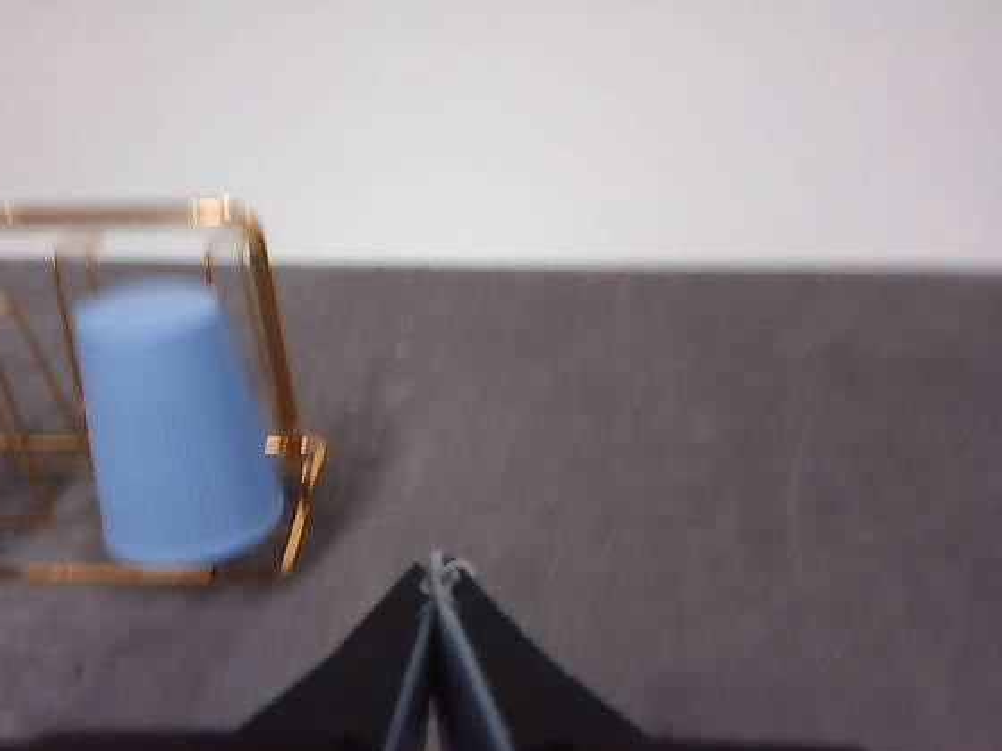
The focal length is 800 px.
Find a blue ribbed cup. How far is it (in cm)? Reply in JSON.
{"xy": [188, 490], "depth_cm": 33.9}
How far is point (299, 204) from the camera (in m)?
0.770
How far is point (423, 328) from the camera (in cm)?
66.0
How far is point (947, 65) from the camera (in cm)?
64.0
